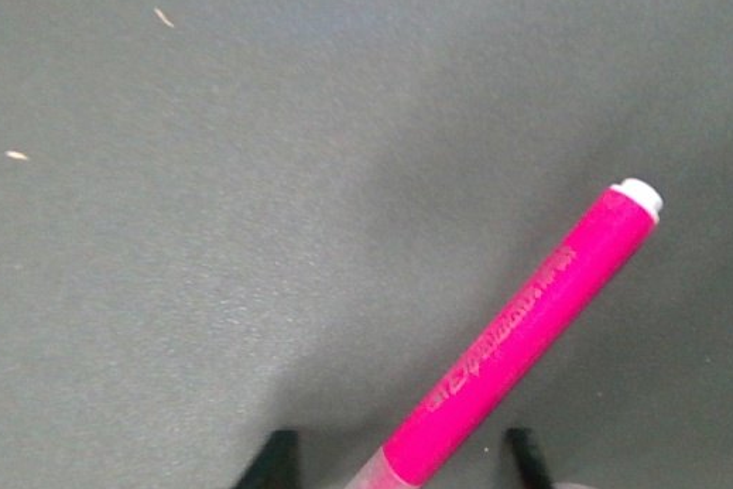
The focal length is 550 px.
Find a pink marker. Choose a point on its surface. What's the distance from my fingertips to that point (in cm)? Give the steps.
Where the fingertips would meet: at (403, 478), depth ≈ 16.4 cm
Pink marker: at (623, 216), depth ≈ 14.0 cm
Forward = object depth - fingertip depth = 14.0 - 16.4 = -2.4 cm
Right of the fingertips ≈ 5.8 cm
Down from the fingertips ≈ -7.6 cm
Straight-line distance = √(forward² + right² + down²) = √((-2.4)² + 5.8² + (-7.6)²) = 9.9 cm
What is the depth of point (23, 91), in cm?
14.8
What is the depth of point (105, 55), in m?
0.148
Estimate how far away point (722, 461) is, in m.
0.157
